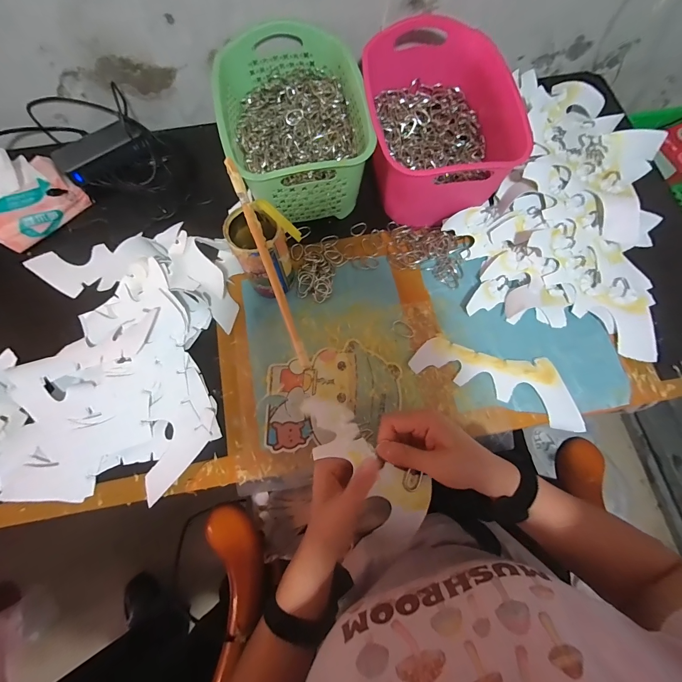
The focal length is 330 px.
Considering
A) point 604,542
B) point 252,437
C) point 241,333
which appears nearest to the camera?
point 604,542

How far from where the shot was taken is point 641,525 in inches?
42.92

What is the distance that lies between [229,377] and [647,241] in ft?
2.168

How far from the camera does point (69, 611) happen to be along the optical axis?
3.183 feet

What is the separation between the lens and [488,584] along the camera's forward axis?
258 mm

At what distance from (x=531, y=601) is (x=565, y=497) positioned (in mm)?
124

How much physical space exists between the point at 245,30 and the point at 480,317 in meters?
0.531

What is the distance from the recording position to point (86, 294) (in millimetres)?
480

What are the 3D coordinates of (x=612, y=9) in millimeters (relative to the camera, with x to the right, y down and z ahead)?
(447, -547, 536)

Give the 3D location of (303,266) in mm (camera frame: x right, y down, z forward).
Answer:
(-54, -108, 475)

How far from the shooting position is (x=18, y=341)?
0.447 meters

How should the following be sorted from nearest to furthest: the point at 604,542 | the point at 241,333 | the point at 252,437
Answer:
1. the point at 604,542
2. the point at 252,437
3. the point at 241,333

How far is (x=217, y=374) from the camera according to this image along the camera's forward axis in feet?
1.444

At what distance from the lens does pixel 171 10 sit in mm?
437

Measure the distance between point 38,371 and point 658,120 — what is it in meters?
1.294

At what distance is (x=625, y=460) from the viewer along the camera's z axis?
1.180 metres

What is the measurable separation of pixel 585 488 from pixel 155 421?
609 millimetres

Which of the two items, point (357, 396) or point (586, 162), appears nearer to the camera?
point (357, 396)

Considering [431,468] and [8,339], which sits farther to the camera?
[8,339]

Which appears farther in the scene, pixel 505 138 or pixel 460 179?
pixel 460 179

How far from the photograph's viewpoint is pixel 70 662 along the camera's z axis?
1.014 metres

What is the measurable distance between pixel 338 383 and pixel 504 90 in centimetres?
45.5

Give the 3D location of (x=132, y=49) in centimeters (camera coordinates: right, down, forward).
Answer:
(-29.7, -41.6, 46.4)
